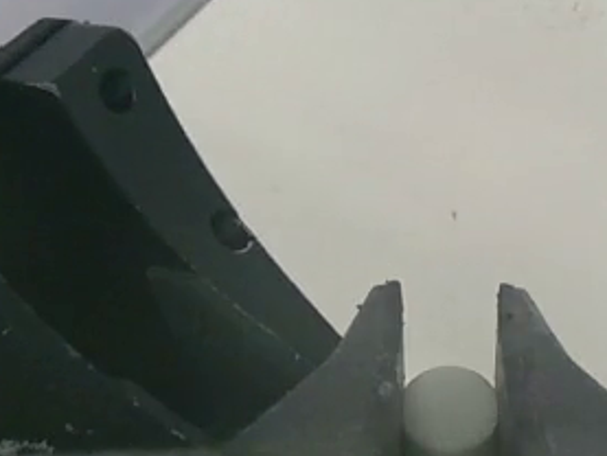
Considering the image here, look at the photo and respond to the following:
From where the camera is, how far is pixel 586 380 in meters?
0.10

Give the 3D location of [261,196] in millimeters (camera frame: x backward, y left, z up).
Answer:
(-624, 27, 23)

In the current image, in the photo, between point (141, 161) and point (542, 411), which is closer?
point (542, 411)

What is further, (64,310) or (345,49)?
(345,49)

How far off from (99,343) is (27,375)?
36 mm

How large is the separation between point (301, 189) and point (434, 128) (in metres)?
0.11

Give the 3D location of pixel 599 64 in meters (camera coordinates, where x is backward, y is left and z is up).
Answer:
(-0.603, -0.218, 0.121)

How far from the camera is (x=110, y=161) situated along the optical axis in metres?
0.15

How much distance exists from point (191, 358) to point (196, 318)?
0.44 inches

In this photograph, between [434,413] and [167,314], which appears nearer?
[434,413]

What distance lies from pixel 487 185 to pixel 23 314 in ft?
1.58

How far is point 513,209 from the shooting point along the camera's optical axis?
1.857 feet

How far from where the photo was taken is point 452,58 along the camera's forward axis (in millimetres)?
640

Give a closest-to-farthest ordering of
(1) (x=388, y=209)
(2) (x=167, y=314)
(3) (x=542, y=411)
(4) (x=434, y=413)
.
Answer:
1. (3) (x=542, y=411)
2. (4) (x=434, y=413)
3. (2) (x=167, y=314)
4. (1) (x=388, y=209)

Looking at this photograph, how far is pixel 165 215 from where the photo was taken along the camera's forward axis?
0.504 feet

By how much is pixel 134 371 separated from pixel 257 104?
0.51m

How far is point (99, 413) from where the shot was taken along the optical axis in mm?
136

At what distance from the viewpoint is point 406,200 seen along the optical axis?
591 millimetres

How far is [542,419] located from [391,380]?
22mm

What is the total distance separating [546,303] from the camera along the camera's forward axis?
52.9 centimetres

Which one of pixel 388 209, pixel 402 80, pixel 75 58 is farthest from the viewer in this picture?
pixel 402 80

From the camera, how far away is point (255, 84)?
67.5 centimetres

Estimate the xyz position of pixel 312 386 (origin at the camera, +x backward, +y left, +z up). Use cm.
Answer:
(-10.1, -0.1, -1.8)
